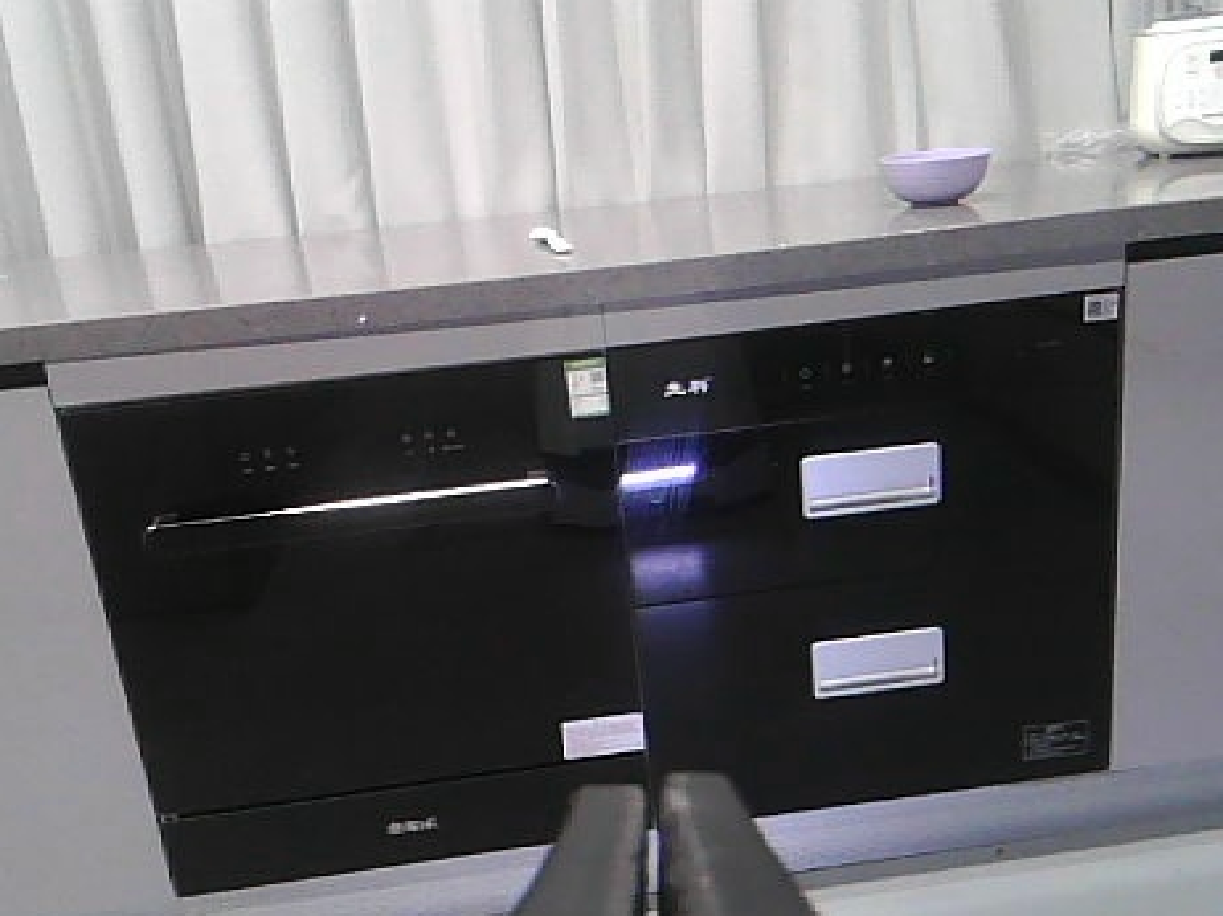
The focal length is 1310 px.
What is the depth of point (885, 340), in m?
1.469
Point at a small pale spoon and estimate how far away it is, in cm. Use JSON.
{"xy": [546, 236], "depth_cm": 160.8}
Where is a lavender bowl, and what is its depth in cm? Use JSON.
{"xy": [935, 173], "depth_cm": 155.2}
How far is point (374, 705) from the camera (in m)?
1.552
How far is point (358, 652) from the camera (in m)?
1.526
